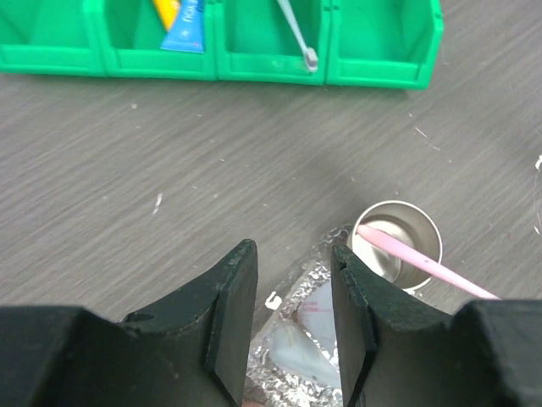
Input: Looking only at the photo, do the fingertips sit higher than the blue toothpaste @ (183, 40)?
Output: no
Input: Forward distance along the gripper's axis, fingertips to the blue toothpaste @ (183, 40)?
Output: roughly 0.311 meters
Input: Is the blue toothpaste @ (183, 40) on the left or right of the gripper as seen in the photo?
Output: left
